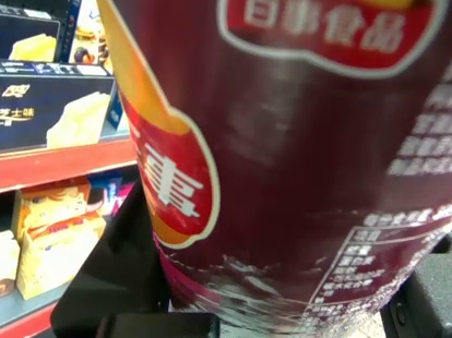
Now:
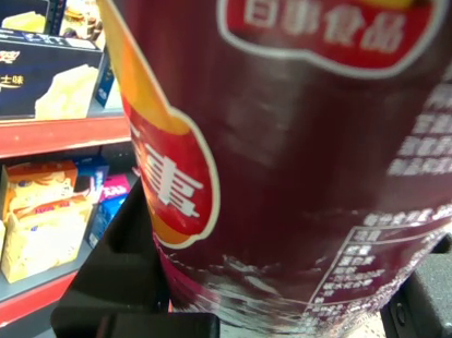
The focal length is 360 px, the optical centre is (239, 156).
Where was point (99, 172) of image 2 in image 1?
[112, 184]
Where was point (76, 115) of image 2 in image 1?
[89, 140]
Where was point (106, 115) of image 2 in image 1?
[118, 138]
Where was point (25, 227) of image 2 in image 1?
[39, 247]
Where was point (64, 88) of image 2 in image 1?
[76, 117]
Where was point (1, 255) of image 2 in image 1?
[16, 273]
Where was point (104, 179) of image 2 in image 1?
[117, 190]
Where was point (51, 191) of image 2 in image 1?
[65, 206]
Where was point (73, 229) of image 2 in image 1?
[86, 246]
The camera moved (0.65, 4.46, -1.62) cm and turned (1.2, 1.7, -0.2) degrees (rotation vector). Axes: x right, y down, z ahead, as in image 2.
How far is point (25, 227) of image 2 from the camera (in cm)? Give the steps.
Match in image 1: (39, 247)
Lens distortion: small
Without the rotation = (39, 247) rotated by (-1.2, -1.7, 0.2) degrees = (23, 256)
Disparity in y = 256 - 227 = 29 px
Pixels from centre = 256 - 156 = 100 px
Depth = (focal length * move down - pixels from centre * move ahead) / disparity = (360 * 4.46 - 100 * (-1.62)) / 29 = (1605.6 - (-162)) / 29 = 1767.6 / 29 = 61.0 cm
